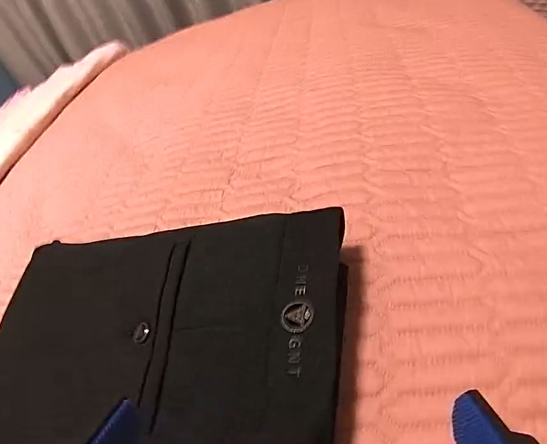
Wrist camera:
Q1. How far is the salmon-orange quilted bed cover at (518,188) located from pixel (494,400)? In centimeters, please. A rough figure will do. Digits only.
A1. 18

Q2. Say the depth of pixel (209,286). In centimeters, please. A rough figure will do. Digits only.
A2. 26

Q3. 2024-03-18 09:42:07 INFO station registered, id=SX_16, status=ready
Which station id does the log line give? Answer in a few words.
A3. The id is SX_16.

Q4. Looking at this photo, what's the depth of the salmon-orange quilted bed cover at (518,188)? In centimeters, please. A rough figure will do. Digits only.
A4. 27

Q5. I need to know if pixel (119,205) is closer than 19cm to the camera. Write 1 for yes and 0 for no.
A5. 0

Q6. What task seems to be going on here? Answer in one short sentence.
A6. A gripper seems to be folding or handling a piece of clothing on a bed.

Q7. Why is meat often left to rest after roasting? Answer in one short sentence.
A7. Resting helps the meat keep more of its juices when it is cut.

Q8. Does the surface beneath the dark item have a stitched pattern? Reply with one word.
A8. Yes

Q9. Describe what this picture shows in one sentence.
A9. A folded black garment with a button and a round emblem lies on a salmon-coloured quilted bed cover, with two blue gripper tips at the bottom edge.

